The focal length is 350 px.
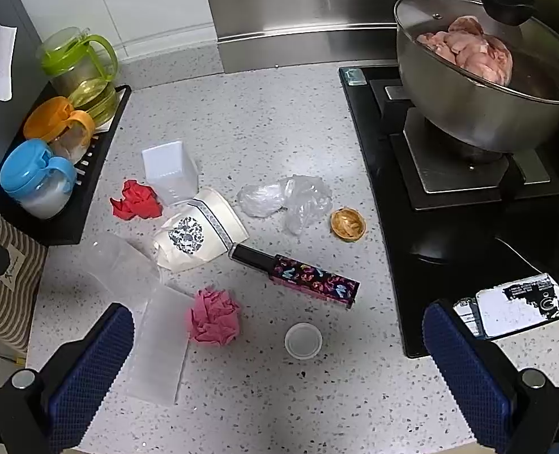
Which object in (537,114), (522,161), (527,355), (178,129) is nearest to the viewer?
(537,114)

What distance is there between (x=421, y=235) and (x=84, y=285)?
37.0 centimetres

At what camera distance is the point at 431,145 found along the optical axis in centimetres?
38.3

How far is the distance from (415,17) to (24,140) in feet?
1.800

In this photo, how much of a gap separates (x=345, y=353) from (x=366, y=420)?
0.065 metres

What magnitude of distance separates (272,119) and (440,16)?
26.5cm

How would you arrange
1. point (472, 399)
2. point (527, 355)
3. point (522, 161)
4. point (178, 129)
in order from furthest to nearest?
point (178, 129) > point (522, 161) > point (527, 355) > point (472, 399)

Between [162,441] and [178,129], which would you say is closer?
[162,441]

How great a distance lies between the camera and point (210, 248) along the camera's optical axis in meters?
0.347

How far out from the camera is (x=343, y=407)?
26.7cm

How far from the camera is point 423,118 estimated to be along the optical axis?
40.7 centimetres

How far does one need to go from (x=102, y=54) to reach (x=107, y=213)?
0.871ft

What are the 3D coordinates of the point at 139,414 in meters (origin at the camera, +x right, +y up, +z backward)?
(-0.130, -0.178, -0.275)

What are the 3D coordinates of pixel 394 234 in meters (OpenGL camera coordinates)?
(0.116, -0.008, -0.340)

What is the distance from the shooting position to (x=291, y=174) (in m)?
0.400

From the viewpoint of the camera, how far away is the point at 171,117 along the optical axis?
47.7 cm

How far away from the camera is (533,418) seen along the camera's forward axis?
52 mm

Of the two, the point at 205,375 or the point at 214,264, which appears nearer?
the point at 205,375

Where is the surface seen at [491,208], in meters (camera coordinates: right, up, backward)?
(0.235, 0.018, -0.336)

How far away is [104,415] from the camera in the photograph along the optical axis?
0.899ft

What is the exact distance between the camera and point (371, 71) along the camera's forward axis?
0.476m

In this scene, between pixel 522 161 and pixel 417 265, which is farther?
pixel 522 161

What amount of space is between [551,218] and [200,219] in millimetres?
398
